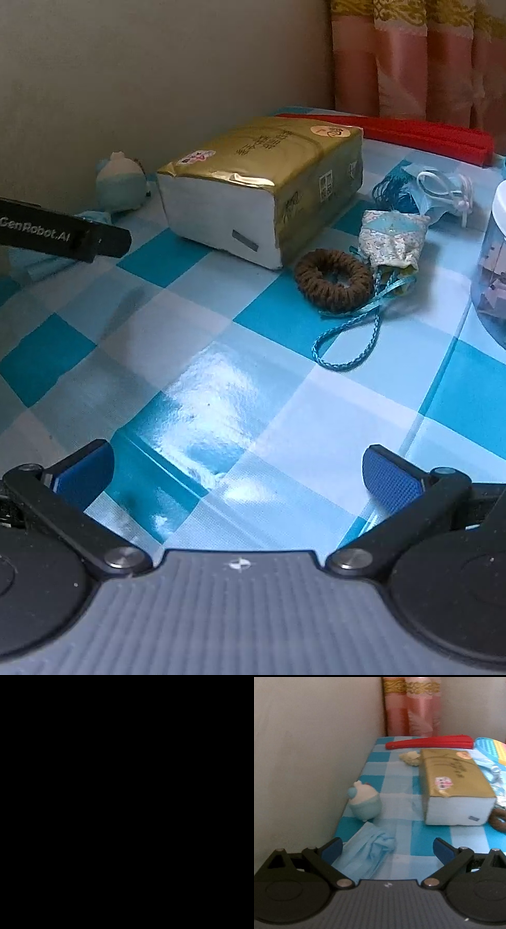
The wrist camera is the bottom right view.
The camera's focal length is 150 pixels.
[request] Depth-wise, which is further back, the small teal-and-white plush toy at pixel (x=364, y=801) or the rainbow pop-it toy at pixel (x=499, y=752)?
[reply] The rainbow pop-it toy is farther.
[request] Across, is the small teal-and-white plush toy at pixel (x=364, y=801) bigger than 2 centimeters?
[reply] yes
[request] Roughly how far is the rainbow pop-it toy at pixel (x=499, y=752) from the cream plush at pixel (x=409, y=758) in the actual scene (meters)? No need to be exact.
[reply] It comes to 0.32 meters.
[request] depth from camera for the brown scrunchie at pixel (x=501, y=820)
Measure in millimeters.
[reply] It's about 187 millimeters away.
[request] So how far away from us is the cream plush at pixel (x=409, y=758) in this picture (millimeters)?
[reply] Roughly 310 millimeters from the viewpoint.
